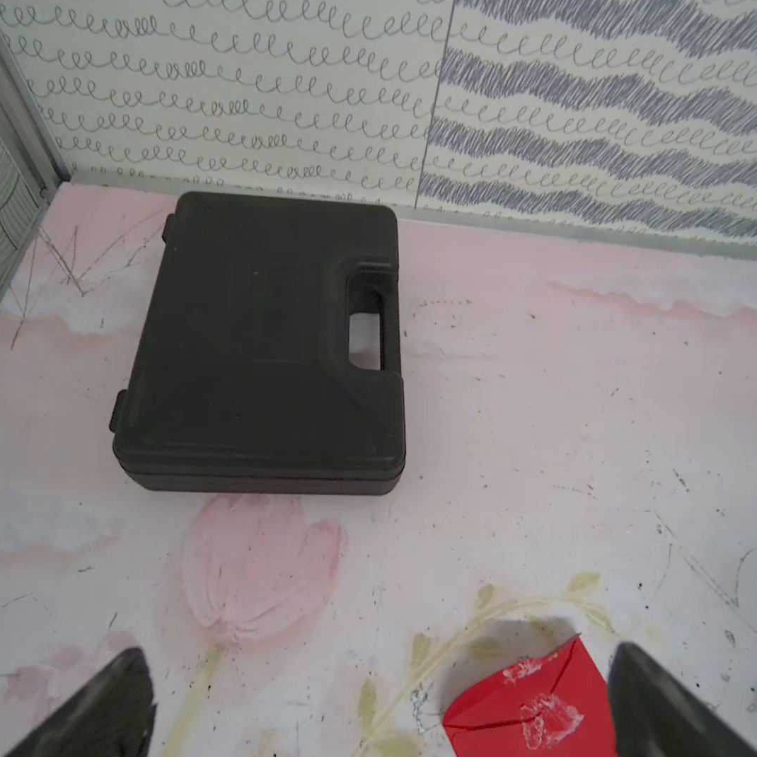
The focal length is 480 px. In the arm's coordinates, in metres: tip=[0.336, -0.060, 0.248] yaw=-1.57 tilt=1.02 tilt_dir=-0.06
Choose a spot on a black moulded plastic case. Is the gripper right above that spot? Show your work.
Black moulded plastic case: at (250, 408)
Going straight down, the gripper lands at: (343, 703)
Error right in the picture ≈ -0.069 m
Error up in the picture ≈ 0.153 m
Picture right, in the arm's axes = (cos(yaw), sin(yaw)) = (cos(-1.57), sin(-1.57)) = (0.001, -1.000)
Picture up, in the arm's axes = (-sin(yaw), cos(yaw)) = (1.000, 0.001)
Move = error right × picture right + error up × picture up = -0.069 × (0.001, -1.000) + 0.153 × (1.000, 0.001) = (0.153, 0.069) m
New position = tip + move = (0.336, -0.060) + (0.153, 0.069) = (0.489, 0.009) m
Distance to move = √(0.153² + 0.069²) = 0.168 m
Lined up (within 0.02 m)? 0.168 ≥ 0.02, so no
